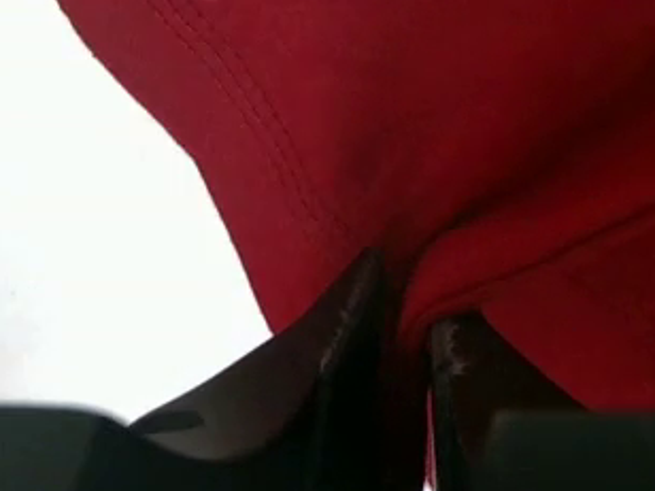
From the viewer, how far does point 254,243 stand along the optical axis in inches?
7.32

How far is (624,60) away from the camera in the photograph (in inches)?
5.31

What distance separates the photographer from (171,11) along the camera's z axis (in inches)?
6.30

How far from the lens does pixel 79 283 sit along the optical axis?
0.226 metres

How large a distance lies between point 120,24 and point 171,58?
12 millimetres

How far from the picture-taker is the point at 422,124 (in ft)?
0.494

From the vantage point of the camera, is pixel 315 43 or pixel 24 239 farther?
pixel 24 239

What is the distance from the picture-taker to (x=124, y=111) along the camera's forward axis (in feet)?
0.632

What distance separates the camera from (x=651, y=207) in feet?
0.464

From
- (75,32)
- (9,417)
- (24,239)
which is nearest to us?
(9,417)

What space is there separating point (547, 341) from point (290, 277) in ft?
0.183

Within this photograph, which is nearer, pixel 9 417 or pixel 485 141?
pixel 9 417

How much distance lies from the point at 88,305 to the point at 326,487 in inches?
6.09

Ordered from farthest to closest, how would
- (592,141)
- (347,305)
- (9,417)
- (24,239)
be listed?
(24,239) > (592,141) > (347,305) > (9,417)

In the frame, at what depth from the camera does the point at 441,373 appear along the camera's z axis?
0.092 meters

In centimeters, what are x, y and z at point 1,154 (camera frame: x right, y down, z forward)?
(-7.9, -2.3, 21.4)

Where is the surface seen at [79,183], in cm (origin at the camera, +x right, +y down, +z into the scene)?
(-5.9, -1.5, 20.9)

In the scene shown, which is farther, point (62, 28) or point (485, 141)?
point (62, 28)

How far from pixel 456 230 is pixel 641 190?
34 millimetres

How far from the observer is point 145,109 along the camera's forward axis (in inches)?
7.21

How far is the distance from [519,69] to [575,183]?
2.3 centimetres

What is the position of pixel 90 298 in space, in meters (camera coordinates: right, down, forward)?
(-0.060, 0.013, 0.227)

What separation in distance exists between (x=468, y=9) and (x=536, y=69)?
0.016 m
